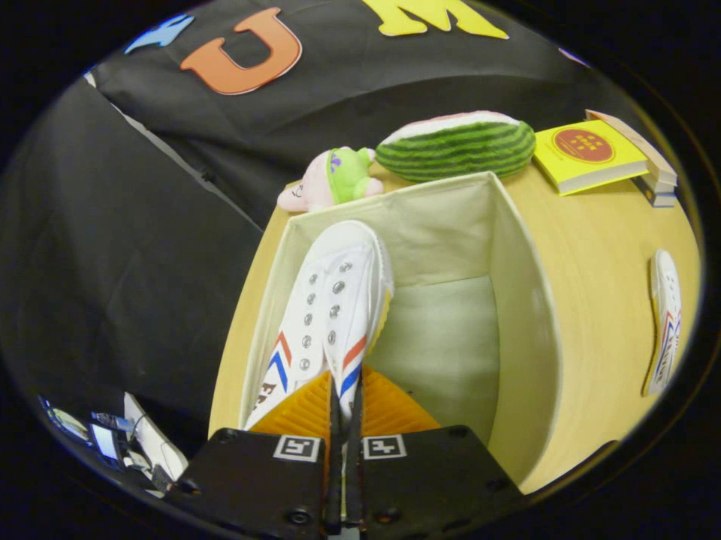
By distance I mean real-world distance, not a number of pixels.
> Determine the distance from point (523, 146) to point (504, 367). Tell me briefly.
Straight line: 37.4 centimeters.
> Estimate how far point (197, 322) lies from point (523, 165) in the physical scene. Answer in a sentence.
It comes to 98.6 centimeters.
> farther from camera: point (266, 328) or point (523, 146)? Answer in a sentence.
I'd go with point (523, 146).
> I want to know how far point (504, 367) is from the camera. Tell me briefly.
About 19.0 centimeters.
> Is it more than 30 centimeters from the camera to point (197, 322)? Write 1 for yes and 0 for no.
1
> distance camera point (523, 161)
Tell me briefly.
About 29.5 centimeters from the camera.
